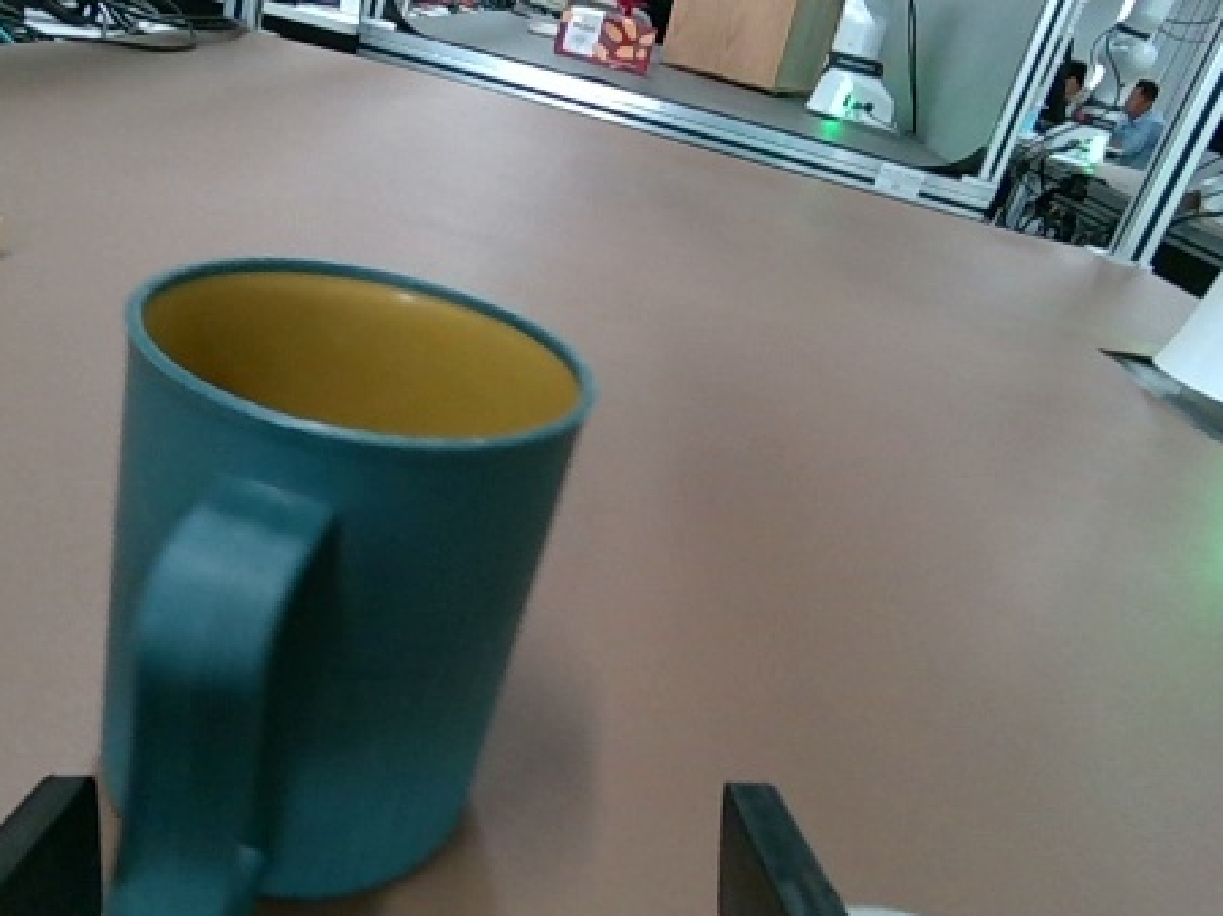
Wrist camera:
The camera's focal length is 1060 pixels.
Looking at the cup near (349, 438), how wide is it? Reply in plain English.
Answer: The cup near (349, 438): about 7.0 cm.
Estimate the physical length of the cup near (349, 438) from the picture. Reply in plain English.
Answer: 11.6 cm, roughly.
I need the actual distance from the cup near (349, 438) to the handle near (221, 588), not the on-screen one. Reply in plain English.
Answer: I get 2.7 cm.
